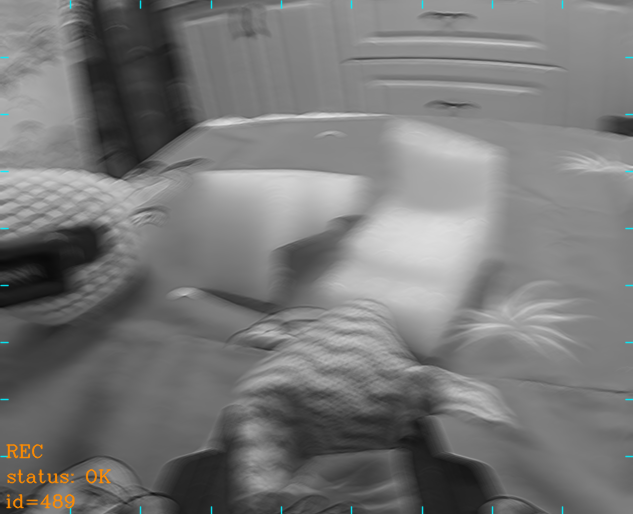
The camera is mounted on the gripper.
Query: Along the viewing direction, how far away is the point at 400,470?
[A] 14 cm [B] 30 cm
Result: A
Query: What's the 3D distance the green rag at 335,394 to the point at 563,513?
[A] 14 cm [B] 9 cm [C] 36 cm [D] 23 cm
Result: B
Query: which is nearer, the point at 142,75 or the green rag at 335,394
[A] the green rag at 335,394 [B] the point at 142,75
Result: A
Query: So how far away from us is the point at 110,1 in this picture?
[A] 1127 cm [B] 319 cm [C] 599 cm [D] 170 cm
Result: D
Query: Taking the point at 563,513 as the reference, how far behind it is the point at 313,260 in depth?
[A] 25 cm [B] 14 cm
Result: B
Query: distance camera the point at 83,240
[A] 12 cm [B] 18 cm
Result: B
